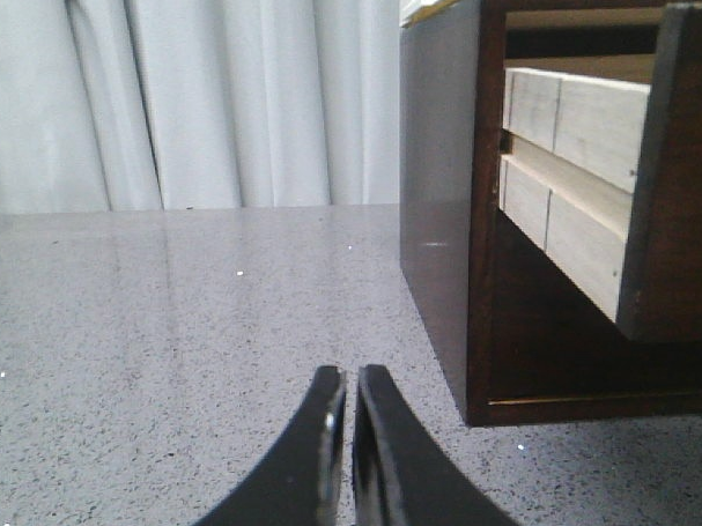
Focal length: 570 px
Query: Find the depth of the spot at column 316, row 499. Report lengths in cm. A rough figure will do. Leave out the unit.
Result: 7
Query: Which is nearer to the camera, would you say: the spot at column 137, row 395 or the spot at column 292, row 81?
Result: spot at column 137, row 395
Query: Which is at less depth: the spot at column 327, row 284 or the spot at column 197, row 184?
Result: spot at column 327, row 284
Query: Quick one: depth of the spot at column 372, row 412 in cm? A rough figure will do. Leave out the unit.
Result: 9
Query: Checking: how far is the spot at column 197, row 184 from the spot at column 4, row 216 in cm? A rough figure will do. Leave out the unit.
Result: 26
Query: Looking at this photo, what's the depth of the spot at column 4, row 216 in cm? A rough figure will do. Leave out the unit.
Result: 77
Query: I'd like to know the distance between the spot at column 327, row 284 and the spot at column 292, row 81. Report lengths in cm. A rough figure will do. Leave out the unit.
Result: 32
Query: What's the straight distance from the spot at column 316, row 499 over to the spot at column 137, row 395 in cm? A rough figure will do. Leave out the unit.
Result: 30
